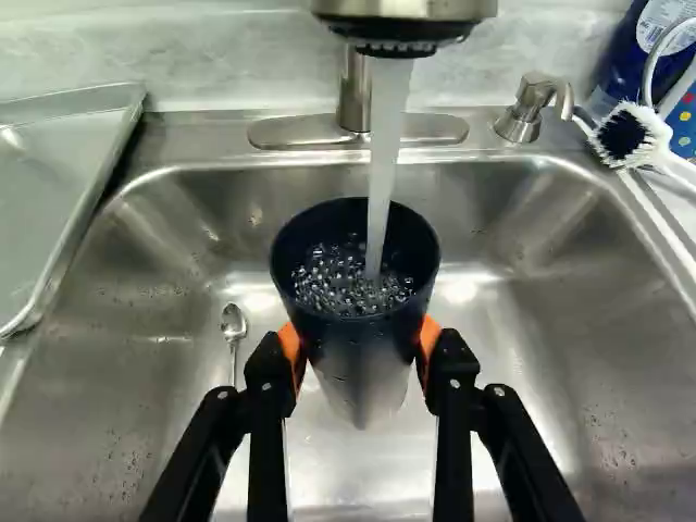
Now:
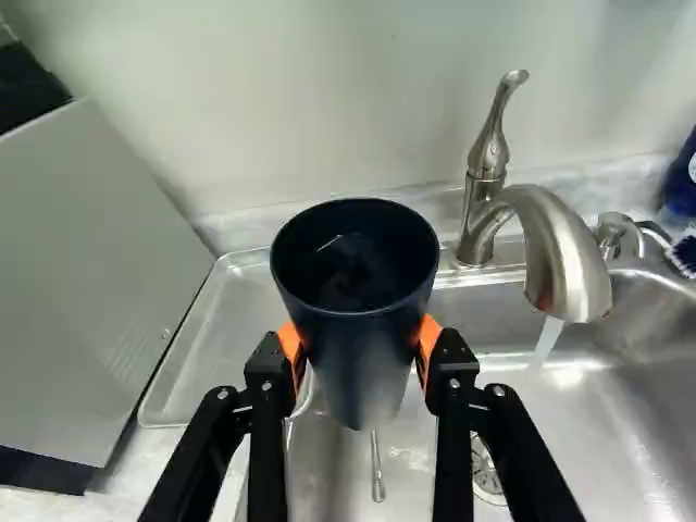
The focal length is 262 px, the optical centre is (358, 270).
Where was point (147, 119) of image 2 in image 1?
out of view
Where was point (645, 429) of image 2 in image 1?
[526, 341]
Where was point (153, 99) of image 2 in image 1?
out of view
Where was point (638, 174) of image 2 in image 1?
[578, 32]
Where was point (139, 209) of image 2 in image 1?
out of view
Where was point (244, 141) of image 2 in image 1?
out of view
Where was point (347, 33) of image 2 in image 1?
out of view
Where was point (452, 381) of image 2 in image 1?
on the gripper
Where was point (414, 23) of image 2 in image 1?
out of view
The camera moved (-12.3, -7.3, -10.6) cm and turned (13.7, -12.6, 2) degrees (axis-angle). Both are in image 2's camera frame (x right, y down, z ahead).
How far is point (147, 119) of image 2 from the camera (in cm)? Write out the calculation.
Same point in image 1: out of view, so can't triangulate
Depth by eye ≈ 39.5 cm
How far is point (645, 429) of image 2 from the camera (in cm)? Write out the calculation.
Same point in image 1: (526, 341)
Lens distortion: too large to triangulate
Depth by eye ≈ 38.8 cm
